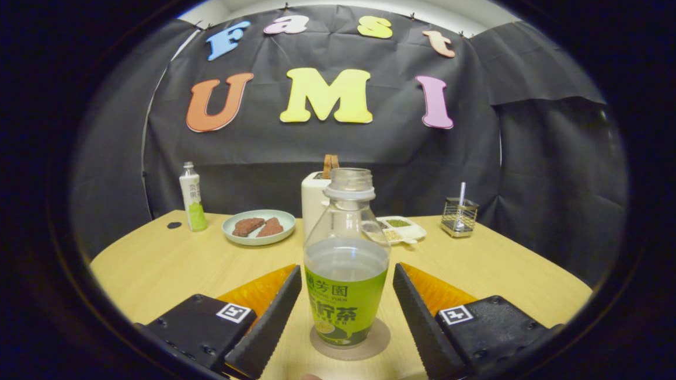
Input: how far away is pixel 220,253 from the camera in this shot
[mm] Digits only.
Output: 332
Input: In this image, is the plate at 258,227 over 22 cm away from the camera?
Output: yes
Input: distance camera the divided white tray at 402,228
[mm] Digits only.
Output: 472
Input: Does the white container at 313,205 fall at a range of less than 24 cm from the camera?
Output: no
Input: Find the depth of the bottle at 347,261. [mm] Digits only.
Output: 110
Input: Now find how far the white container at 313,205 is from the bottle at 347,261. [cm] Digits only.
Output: 24.9
